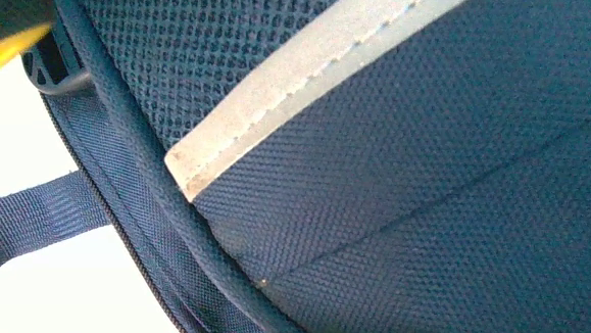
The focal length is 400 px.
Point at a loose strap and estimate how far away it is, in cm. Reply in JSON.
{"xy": [41, 220], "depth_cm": 15.2}
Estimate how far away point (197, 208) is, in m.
0.071
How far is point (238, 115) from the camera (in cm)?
6.2
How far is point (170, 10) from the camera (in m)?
0.063
